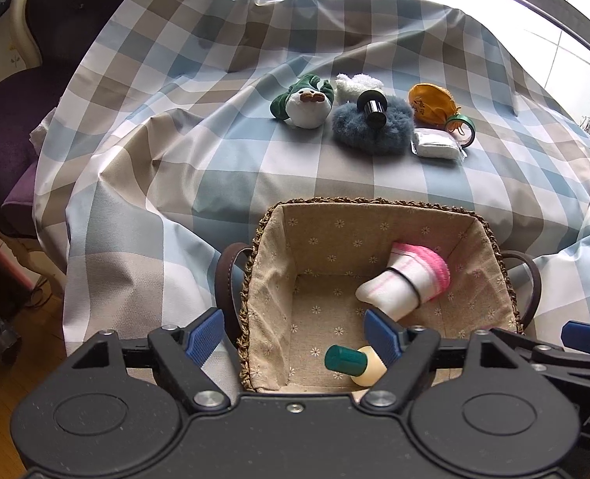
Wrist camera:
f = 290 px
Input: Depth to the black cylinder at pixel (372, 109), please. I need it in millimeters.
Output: I'd estimate 301 mm.
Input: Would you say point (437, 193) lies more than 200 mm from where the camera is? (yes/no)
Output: Yes.
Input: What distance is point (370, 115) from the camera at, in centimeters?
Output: Point (370, 115) sits about 29.5 cm away.
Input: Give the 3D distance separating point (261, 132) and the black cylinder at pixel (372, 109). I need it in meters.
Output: Just about 0.143 m.
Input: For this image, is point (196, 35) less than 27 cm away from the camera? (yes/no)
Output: No.
